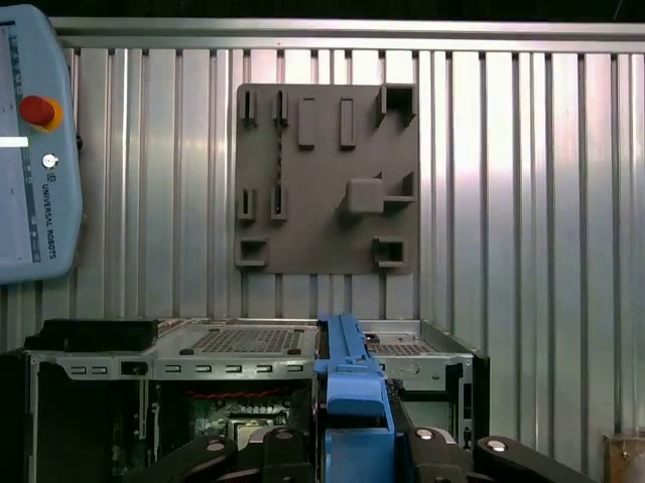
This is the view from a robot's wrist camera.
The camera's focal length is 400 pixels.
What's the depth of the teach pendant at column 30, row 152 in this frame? about 41.7 cm
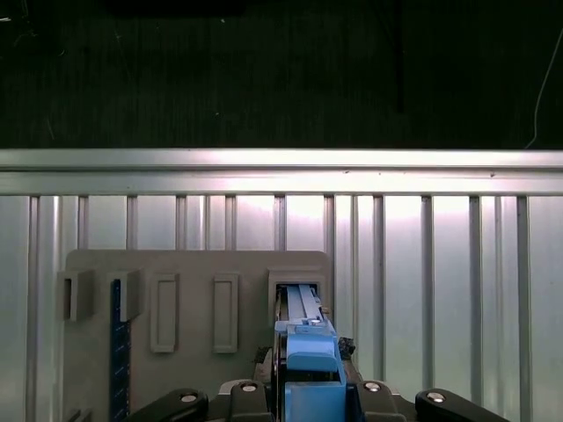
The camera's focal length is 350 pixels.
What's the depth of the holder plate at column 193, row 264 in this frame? about 26.8 cm
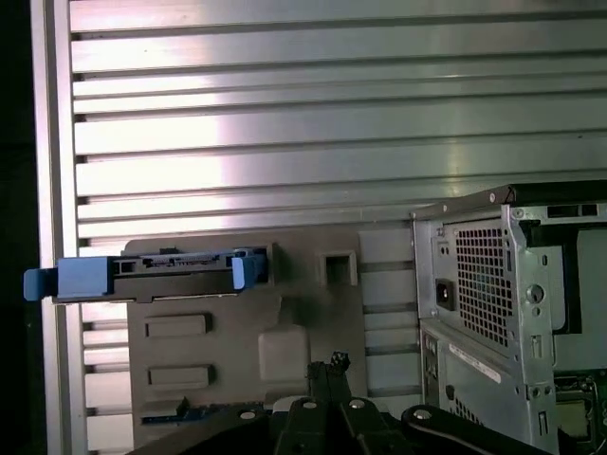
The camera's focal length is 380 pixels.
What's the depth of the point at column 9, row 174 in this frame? about 113.1 cm
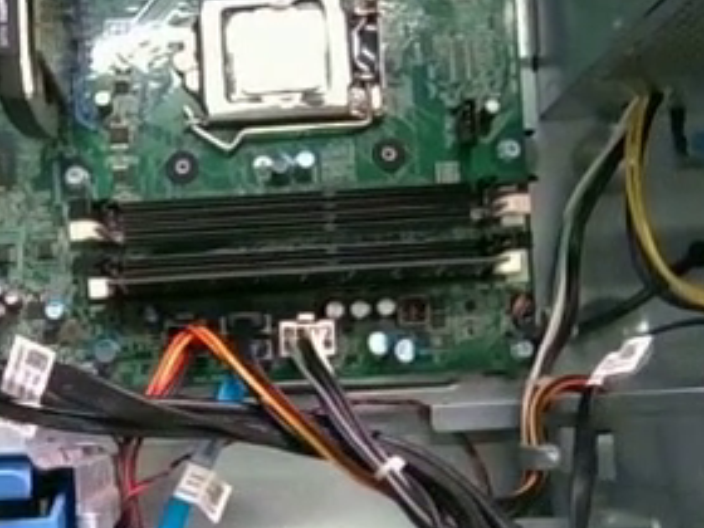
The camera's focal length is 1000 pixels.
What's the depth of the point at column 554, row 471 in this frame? about 34.5 cm
